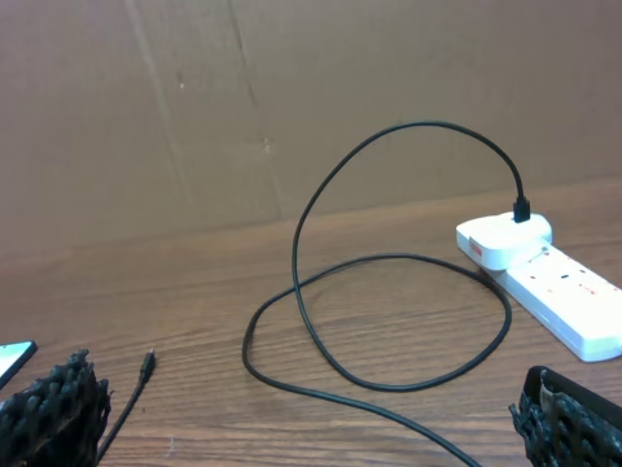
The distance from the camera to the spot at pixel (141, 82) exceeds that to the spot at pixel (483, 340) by 10 inches.
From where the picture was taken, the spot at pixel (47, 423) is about 3 inches away.
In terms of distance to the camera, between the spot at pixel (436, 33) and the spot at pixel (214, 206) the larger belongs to the spot at pixel (214, 206).
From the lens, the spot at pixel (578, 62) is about 20 inches away.
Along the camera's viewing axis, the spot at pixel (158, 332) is 18 inches out.
